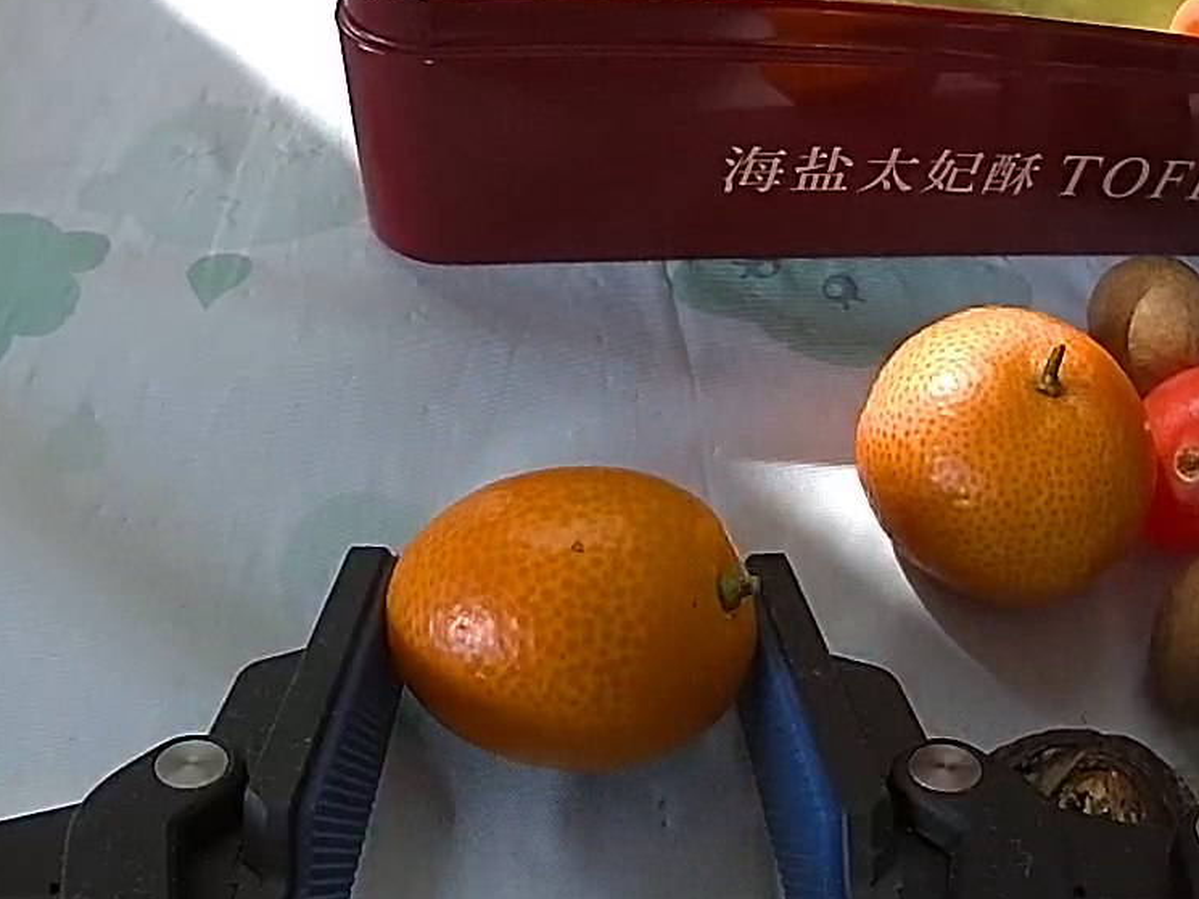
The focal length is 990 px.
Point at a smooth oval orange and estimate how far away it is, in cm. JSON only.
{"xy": [572, 619], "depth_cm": 9.2}
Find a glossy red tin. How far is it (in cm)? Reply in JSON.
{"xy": [882, 166], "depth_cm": 15.3}
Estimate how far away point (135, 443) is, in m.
0.142
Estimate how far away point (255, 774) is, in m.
0.073
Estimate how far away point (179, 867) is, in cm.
6.2
